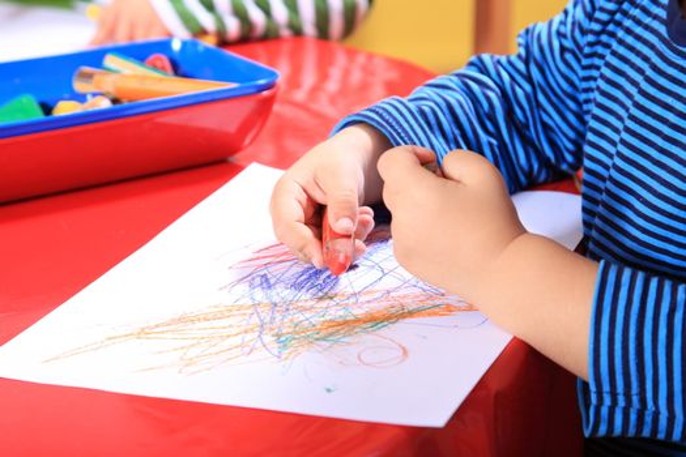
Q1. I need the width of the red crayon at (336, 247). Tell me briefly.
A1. The red crayon at (336, 247) is approximately 1.5 centimeters in width.

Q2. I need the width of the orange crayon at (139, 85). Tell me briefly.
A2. The orange crayon at (139, 85) is approximately 1.4 centimeters in width.

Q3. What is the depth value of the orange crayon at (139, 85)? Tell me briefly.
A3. The distance from the camera to the orange crayon at (139, 85) is 76.8 centimeters.

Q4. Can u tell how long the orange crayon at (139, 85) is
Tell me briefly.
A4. The real-world length of the orange crayon at (139, 85) comes to approximately 8.9 centimeters.

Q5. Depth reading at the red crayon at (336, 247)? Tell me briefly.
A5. From the lens, the red crayon at (336, 247) is about 63.2 centimeters away.

